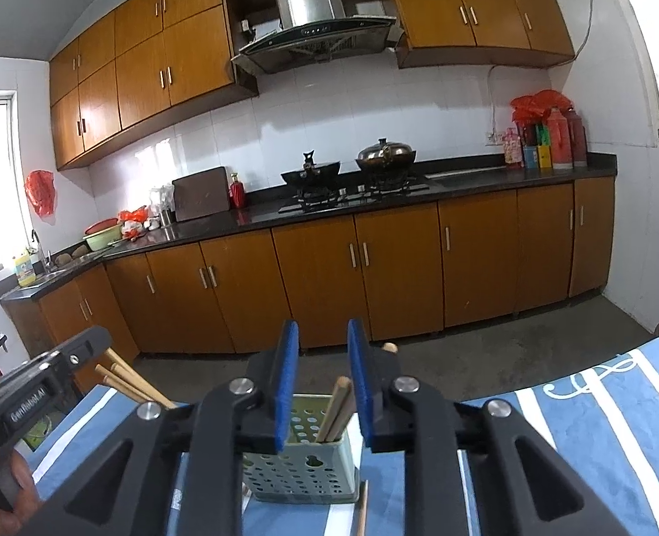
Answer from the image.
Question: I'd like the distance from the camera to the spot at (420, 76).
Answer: 1.53 m

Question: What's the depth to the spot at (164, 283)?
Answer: 1.51 m

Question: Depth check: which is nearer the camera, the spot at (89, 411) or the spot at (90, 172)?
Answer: the spot at (89, 411)

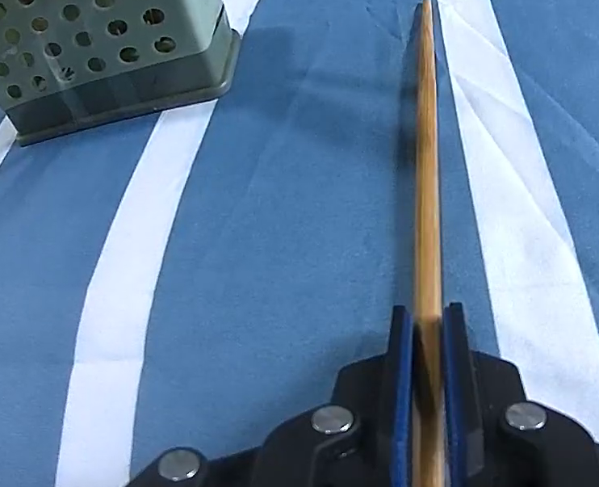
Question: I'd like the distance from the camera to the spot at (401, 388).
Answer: 0.09 m

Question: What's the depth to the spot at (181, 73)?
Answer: 0.21 m

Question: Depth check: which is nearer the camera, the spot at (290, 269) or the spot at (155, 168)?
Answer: the spot at (290, 269)

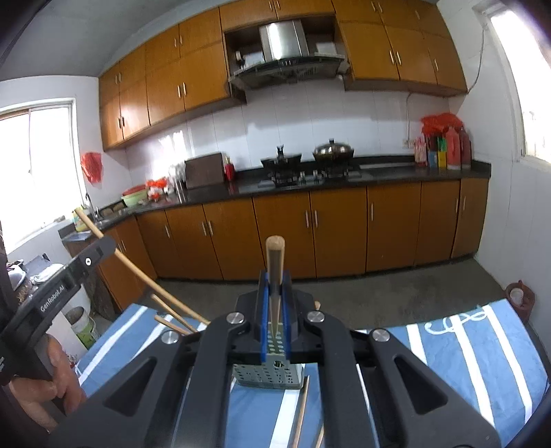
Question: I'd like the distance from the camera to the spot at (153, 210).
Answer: 1.57 m

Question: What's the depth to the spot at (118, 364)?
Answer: 0.35 m

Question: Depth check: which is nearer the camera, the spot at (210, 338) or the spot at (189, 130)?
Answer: the spot at (210, 338)

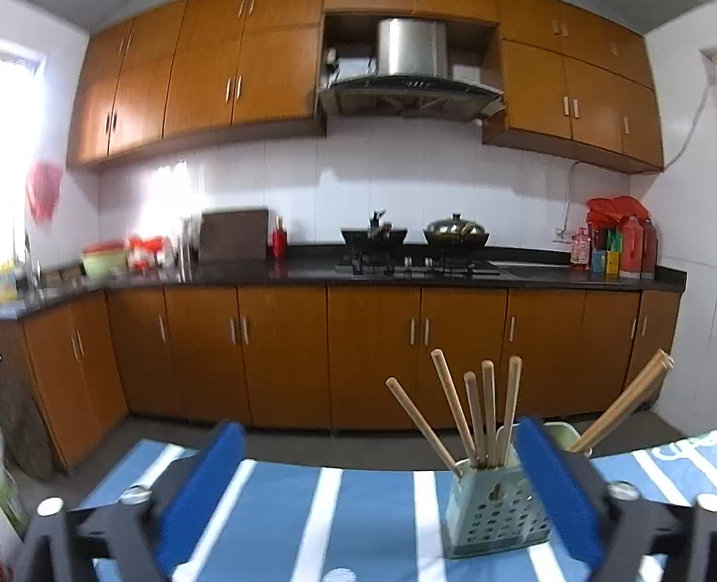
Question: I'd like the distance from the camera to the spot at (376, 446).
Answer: 1.48 m

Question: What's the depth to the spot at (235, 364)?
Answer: 1.47 m

